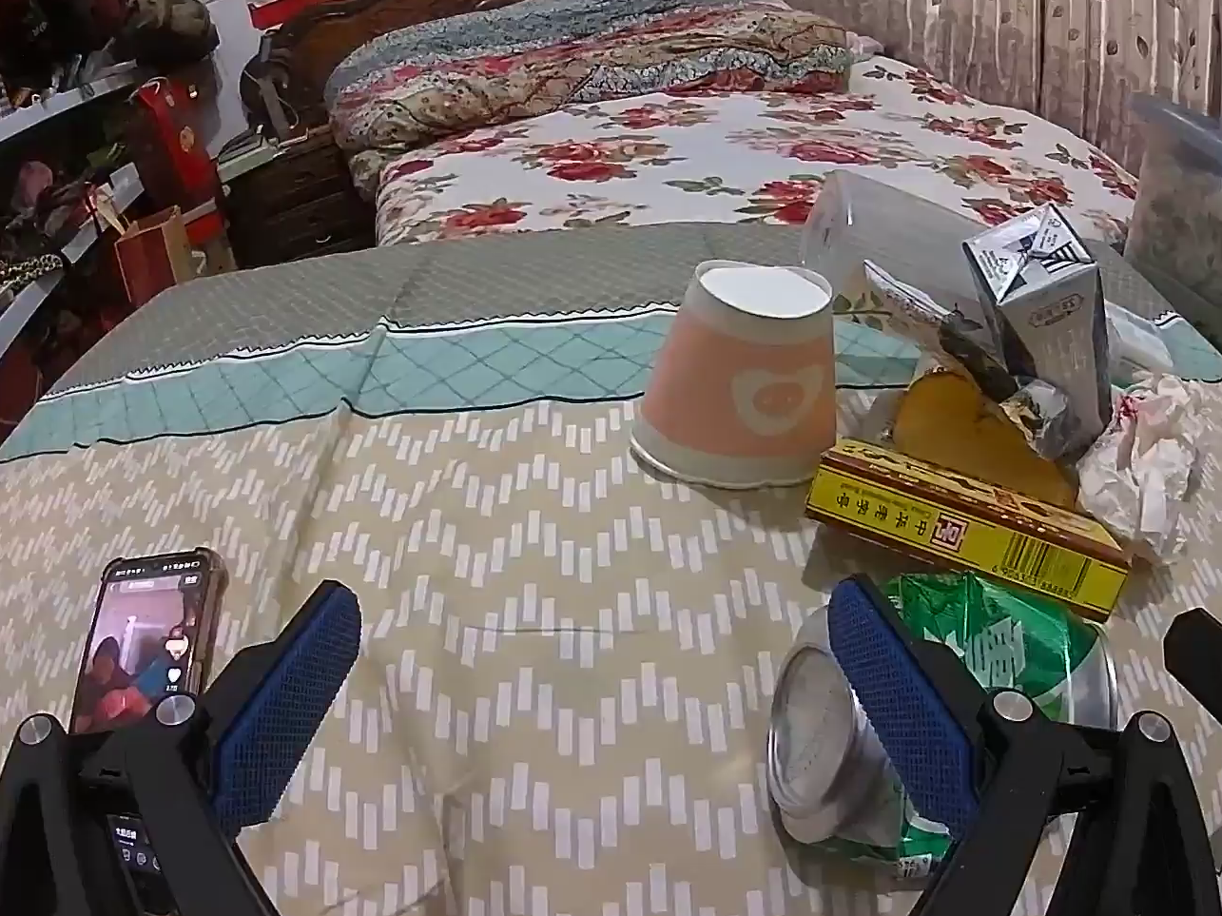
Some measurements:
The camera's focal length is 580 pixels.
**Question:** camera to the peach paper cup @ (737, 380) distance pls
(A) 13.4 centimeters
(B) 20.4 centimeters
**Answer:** (B)

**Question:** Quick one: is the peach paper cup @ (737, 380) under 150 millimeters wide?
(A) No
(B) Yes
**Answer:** (B)

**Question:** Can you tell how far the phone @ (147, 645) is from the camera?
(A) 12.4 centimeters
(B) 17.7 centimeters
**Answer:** (B)

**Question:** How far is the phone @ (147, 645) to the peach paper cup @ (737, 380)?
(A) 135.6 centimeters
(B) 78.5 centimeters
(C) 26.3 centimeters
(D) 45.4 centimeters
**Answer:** (C)

